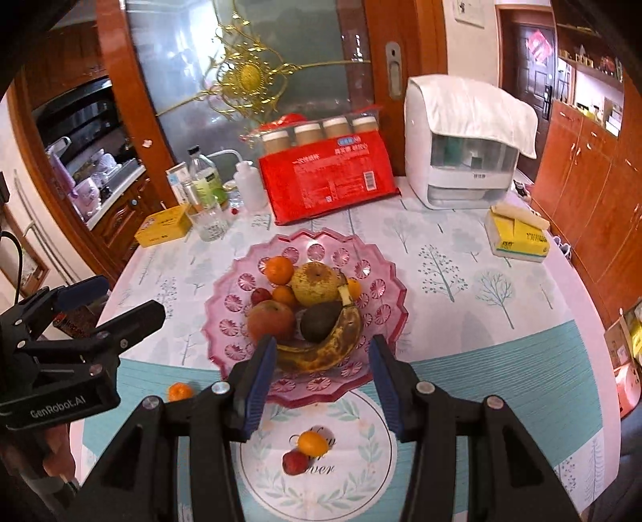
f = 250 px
Question: Which is nearer to us in this shot, the point at (373, 482) or the point at (446, 225)?
Answer: Looks like the point at (373, 482).

Question: How far is the point at (464, 94) located from the point at (481, 274), in cm?
Answer: About 34.4 cm, straight-line.

Question: Distance from the point at (373, 482) to the point at (296, 176), in cm?
Answer: Somewhere around 52.7 cm.

Question: Distance of the point at (445, 251) from the lens, in cm?
Answer: Its depth is about 42.6 cm.

Question: the point at (151, 120) or the point at (464, 94) nearer to camera
Answer: The point at (464, 94), it seems.

